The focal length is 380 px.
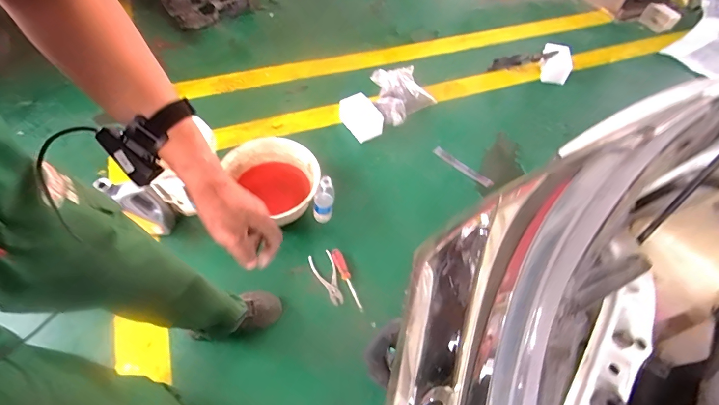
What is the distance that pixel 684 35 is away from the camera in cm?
183.3

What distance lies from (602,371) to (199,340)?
100.7 cm

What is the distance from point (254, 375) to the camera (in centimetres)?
104.0

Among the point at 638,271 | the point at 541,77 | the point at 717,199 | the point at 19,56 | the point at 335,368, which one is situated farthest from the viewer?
the point at 541,77

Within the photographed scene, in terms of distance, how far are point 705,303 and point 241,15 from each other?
2051 mm

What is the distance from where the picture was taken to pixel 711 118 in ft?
1.501

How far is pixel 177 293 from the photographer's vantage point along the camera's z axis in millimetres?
712

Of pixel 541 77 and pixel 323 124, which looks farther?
pixel 541 77

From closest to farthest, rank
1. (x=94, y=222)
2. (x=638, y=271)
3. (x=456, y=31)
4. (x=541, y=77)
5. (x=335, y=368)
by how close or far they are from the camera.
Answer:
(x=638, y=271) → (x=94, y=222) → (x=335, y=368) → (x=541, y=77) → (x=456, y=31)

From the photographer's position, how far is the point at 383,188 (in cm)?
144.1

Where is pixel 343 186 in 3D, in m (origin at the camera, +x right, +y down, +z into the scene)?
(-0.064, -0.064, 1.459)

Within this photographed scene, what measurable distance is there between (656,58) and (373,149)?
1.431 metres

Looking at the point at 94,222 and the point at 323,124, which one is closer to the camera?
the point at 94,222

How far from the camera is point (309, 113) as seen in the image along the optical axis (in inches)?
61.70

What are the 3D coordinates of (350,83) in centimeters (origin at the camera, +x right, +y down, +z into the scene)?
(-4.1, -53.8, 171.2)

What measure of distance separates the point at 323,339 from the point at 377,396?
220 mm

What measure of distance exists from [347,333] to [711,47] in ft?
7.406

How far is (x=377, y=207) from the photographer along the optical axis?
141.8cm

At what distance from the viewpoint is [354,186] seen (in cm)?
146.0

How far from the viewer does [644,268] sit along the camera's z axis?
412 millimetres

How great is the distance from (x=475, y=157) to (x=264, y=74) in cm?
100.5

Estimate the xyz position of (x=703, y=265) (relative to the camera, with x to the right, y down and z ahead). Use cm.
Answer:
(38.9, 7.1, 42.8)

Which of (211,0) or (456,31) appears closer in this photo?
(211,0)
